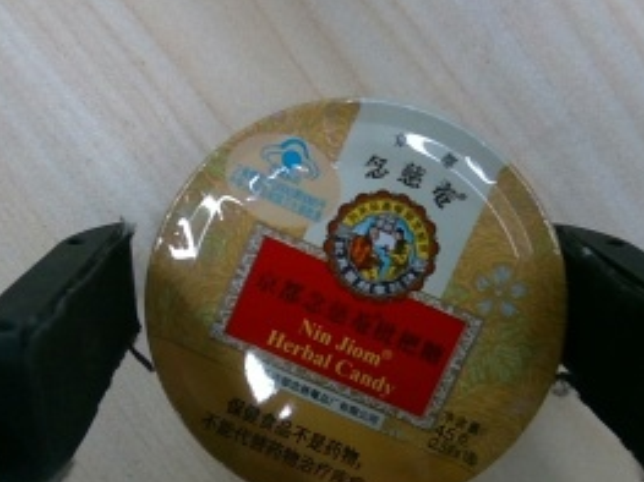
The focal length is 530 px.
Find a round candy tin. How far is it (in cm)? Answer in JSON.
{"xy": [353, 299], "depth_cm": 7.7}
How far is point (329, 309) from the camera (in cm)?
7.7
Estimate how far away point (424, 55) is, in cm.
10.6
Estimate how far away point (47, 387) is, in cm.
6.4
